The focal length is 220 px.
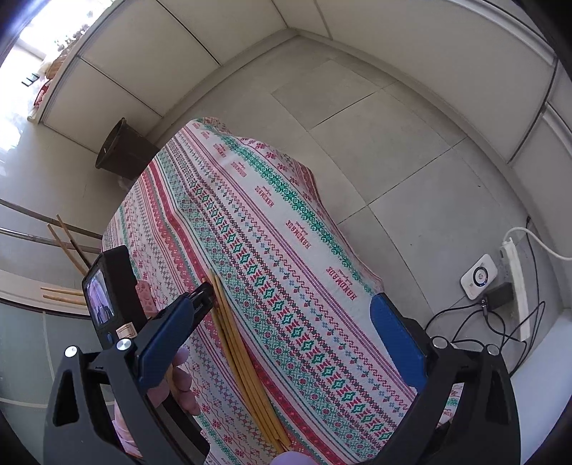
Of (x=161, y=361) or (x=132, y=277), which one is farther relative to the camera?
(x=132, y=277)

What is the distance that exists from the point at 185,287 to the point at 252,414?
0.20m

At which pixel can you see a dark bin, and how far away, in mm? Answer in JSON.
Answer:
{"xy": [122, 150], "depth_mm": 692}

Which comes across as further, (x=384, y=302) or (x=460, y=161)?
(x=460, y=161)

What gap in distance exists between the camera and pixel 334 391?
17.5cm

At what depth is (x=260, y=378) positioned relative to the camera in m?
0.21

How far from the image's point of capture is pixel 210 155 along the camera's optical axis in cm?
33.2

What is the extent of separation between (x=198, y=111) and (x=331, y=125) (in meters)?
0.71

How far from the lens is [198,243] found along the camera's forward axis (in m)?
0.30

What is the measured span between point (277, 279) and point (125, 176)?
987mm

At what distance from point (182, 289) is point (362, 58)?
87.5cm

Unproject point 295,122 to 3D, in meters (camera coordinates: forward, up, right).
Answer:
(0.619, 0.355, 0.040)

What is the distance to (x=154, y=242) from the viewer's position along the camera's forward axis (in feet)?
1.12

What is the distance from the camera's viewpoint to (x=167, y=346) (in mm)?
77

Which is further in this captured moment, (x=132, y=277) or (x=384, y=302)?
(x=132, y=277)

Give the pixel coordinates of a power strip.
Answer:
[515,279]

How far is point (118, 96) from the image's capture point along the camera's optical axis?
0.65 metres

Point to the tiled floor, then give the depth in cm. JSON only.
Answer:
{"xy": [393, 136], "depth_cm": 47.4}

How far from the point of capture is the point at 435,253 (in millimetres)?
376

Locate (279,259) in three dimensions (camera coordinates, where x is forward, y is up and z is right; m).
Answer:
(0.240, -0.025, -0.003)

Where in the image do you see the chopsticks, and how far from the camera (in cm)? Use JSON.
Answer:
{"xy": [243, 351], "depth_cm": 22.5}
